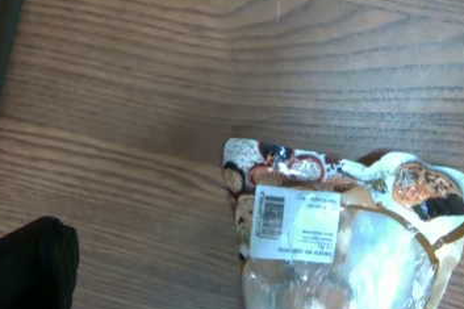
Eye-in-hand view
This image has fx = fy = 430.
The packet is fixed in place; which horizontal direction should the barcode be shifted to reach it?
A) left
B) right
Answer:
B
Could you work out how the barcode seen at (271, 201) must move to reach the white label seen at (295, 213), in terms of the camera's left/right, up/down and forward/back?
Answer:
13 mm right, then 6 mm down, then 2 mm back.
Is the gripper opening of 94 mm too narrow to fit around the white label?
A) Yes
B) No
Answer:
B
